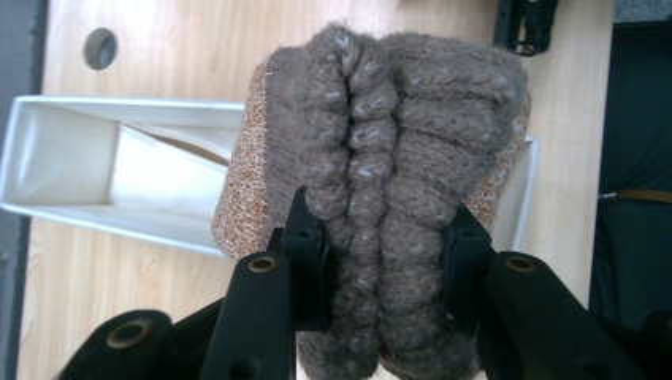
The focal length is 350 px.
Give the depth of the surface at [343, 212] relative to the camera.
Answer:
86 millimeters
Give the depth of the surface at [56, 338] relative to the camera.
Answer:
411 millimeters
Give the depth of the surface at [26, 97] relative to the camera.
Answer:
287 millimeters
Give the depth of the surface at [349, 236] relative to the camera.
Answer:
86 millimeters
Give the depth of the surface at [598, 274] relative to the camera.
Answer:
324 millimeters
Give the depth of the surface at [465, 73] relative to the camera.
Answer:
82 millimeters
